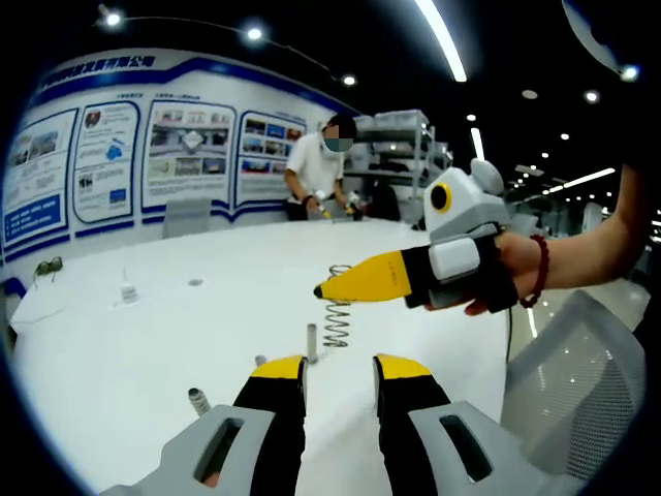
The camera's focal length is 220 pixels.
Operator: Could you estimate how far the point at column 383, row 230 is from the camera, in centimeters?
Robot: 131
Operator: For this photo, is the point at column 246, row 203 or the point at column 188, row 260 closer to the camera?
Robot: point at column 188, row 260
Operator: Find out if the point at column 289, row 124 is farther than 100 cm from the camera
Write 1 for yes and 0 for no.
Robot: 1
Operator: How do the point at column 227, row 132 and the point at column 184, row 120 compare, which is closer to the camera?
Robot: point at column 184, row 120
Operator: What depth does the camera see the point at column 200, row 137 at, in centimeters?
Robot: 163
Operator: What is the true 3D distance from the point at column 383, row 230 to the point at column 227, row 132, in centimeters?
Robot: 188
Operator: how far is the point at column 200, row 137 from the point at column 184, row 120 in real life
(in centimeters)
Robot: 27
